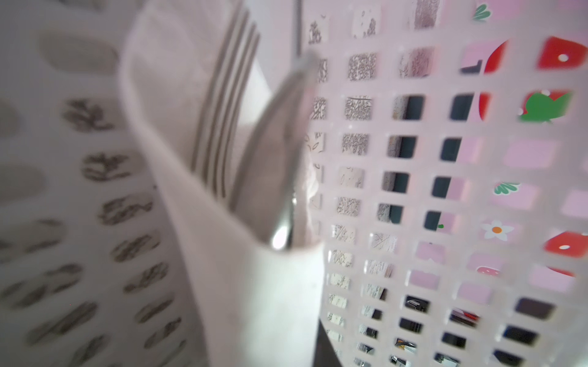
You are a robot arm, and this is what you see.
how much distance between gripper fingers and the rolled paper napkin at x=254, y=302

About 4.7 centimetres

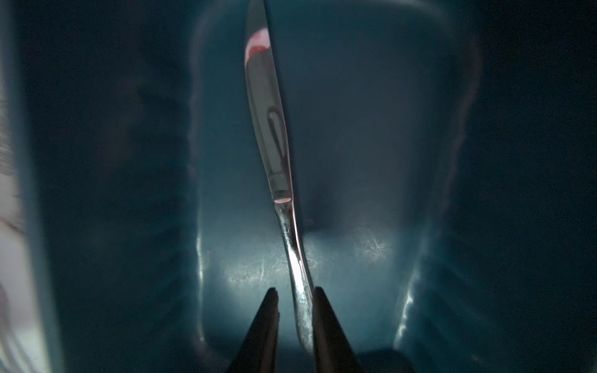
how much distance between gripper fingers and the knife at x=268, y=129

About 7.9 centimetres

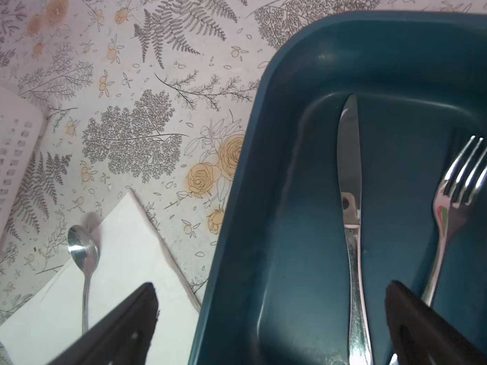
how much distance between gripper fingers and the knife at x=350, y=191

About 10.6 centimetres

